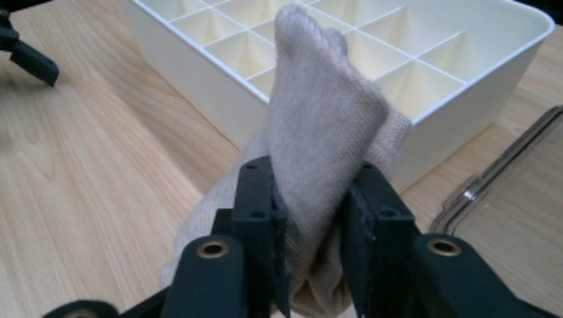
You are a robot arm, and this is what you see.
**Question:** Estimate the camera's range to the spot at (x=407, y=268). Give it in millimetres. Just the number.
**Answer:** 73

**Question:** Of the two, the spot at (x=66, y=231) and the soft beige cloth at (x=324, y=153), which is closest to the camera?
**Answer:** soft beige cloth at (x=324, y=153)

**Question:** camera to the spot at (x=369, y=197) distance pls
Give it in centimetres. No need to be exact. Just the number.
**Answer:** 8

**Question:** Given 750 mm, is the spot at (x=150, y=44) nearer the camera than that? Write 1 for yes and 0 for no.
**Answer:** 1

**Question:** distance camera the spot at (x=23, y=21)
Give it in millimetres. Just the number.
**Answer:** 443

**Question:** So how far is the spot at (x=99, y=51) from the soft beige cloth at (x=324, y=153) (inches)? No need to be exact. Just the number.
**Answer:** 15

